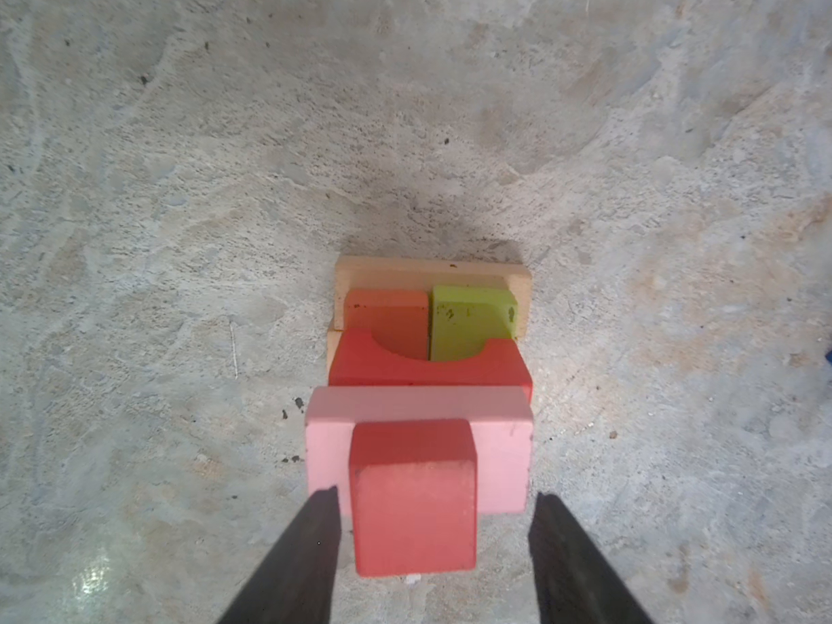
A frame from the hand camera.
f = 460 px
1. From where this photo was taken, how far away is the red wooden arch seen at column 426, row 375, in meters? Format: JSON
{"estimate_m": 0.134}
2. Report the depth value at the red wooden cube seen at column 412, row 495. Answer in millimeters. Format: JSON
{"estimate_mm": 104}
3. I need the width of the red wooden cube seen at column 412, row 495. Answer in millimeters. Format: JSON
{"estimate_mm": 29}
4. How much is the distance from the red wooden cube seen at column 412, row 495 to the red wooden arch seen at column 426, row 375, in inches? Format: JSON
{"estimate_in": 1.4}
